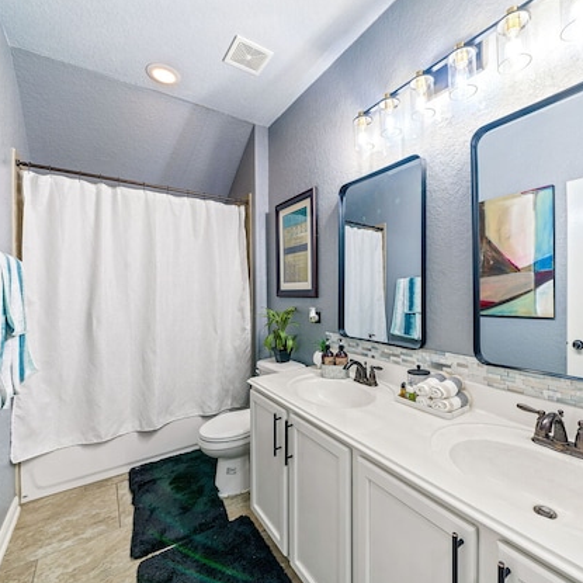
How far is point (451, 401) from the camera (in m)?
1.130
